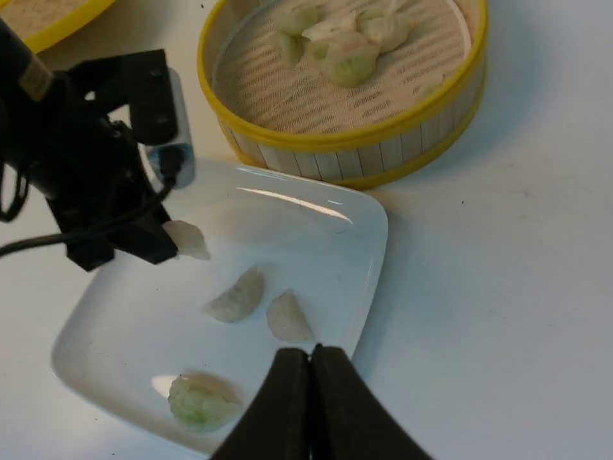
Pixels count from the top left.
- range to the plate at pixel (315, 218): 50.1 centimetres
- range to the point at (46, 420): 46.5 centimetres
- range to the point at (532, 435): 39.0 centimetres
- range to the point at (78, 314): 49.4 centimetres
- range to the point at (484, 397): 40.8 centimetres
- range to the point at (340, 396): 9.3 centimetres
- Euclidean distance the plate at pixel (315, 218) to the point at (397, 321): 11.5 centimetres
